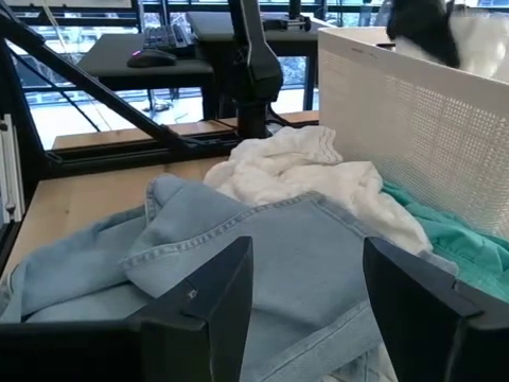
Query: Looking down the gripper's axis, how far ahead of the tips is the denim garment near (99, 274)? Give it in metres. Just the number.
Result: 0.176
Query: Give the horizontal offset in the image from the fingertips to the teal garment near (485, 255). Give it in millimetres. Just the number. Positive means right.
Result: +169
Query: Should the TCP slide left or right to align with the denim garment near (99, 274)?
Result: left
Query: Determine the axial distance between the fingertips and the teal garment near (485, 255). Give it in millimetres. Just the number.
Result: 169
